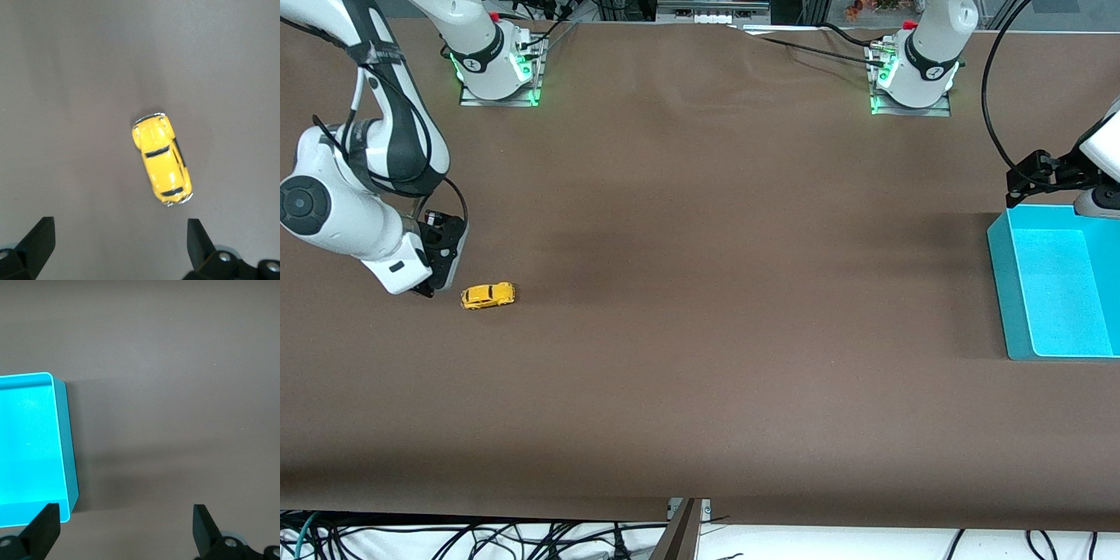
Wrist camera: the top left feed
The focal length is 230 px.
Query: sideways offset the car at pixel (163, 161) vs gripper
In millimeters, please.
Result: From here, 39 mm right.
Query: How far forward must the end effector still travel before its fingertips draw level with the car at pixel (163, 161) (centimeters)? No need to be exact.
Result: Roughly 8 cm ahead of the tips.
